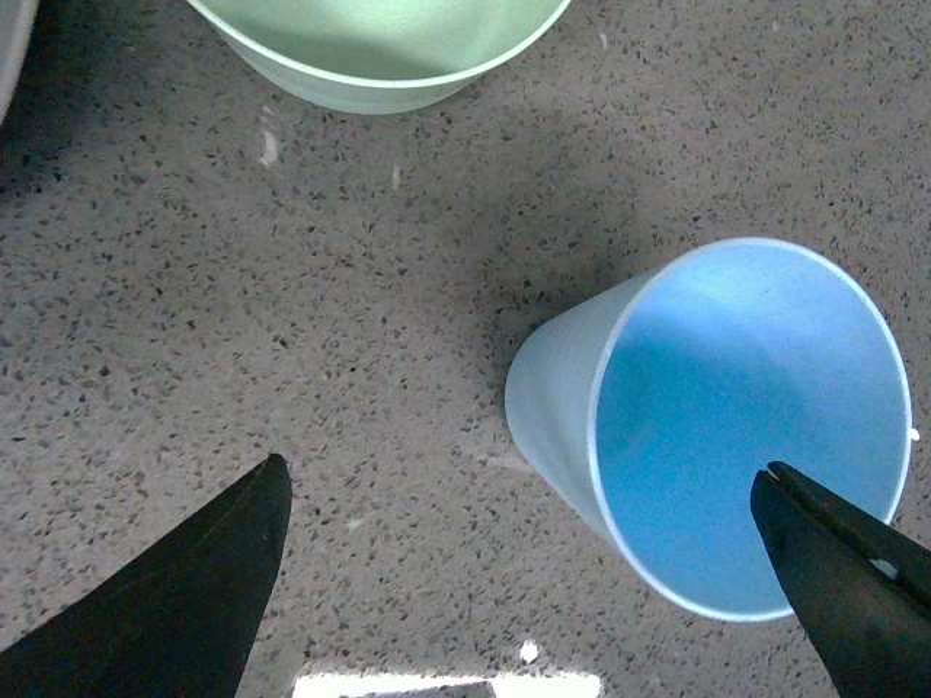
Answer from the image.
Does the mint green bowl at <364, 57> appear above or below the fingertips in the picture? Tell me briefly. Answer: In the picture, the mint green bowl at <364, 57> is above the fingertips.
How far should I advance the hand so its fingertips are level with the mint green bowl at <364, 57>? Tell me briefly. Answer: Roughly 123 millimeters.
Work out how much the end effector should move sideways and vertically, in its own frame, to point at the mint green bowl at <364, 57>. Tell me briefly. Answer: The gripper should go 40 millimeters left and 61 millimeters up.
